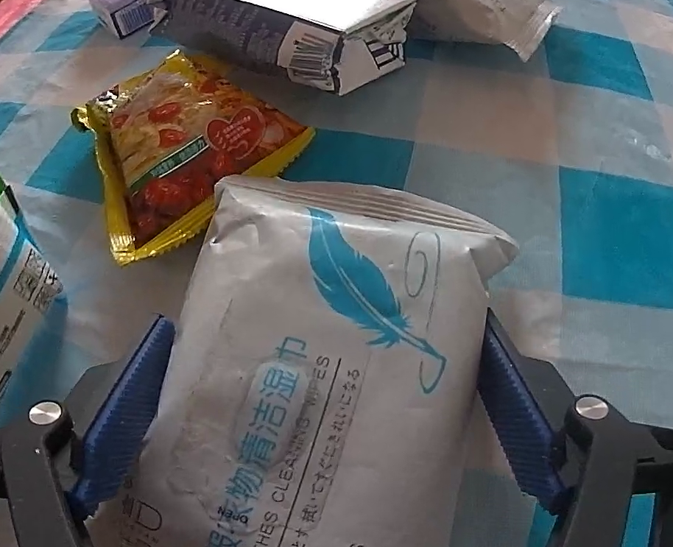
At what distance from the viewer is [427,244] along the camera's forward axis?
111 millimetres

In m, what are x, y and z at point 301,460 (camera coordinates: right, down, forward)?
(-0.007, 0.040, 0.091)

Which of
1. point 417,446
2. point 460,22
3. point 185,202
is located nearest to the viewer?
point 417,446

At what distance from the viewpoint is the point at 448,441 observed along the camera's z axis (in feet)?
0.314

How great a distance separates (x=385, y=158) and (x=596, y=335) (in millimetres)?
98

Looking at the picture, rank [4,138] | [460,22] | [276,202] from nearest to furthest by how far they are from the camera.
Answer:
[276,202] → [460,22] → [4,138]

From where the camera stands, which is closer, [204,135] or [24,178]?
[204,135]

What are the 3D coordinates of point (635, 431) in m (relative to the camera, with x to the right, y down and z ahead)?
(0.055, 0.032, 0.068)

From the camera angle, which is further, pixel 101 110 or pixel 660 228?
pixel 101 110

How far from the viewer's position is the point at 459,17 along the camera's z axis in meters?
0.169

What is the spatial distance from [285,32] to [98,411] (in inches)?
5.42

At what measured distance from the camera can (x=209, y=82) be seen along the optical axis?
6.33 inches

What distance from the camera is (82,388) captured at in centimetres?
8.3

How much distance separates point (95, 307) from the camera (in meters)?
0.143

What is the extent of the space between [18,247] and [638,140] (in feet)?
0.776

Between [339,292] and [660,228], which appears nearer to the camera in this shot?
[339,292]

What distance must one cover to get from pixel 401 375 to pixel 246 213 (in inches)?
2.29

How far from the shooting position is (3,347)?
0.114 m

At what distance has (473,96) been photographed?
0.179m

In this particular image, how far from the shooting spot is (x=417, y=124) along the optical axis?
0.566 ft

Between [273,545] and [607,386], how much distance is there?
0.100m

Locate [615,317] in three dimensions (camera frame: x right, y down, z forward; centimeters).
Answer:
(8.8, 1.7, 12.4)
